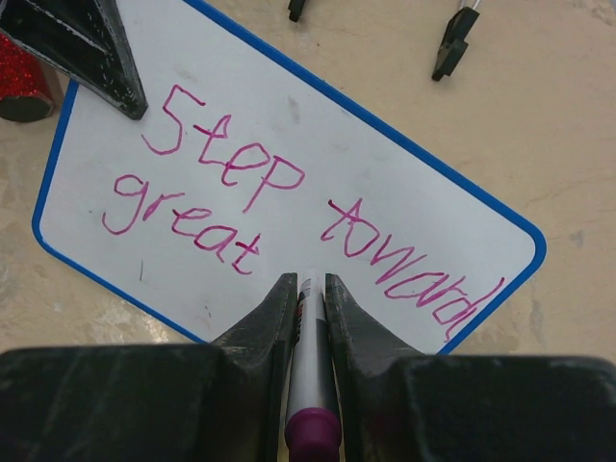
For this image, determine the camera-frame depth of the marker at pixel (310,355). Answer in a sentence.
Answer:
That's 94 millimeters.
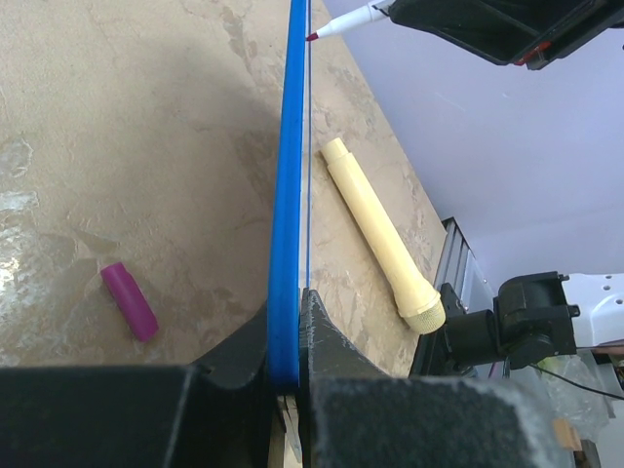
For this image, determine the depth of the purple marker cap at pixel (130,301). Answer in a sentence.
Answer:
That's 191 millimeters.
